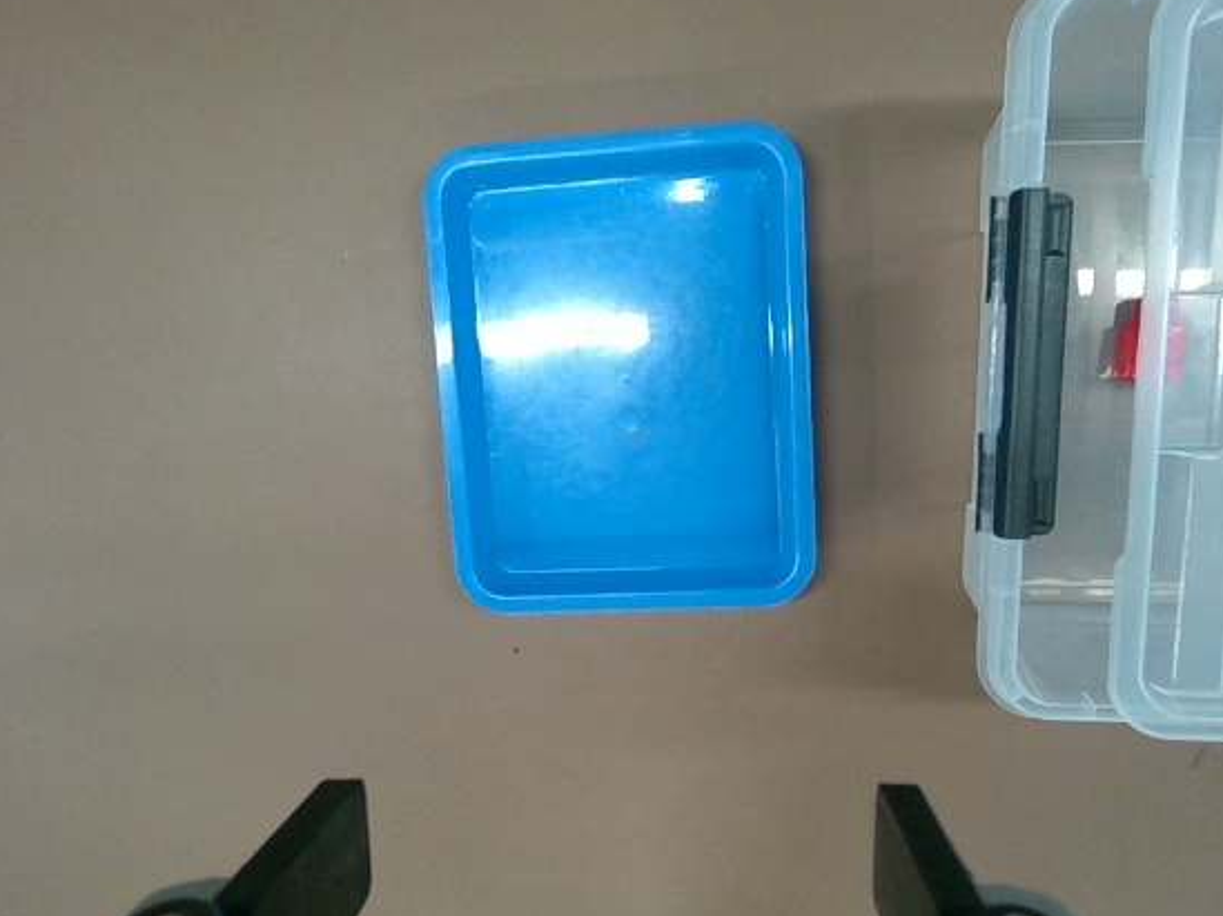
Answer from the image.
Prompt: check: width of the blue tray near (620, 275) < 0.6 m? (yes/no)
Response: yes

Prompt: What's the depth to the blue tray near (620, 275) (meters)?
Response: 0.626 m

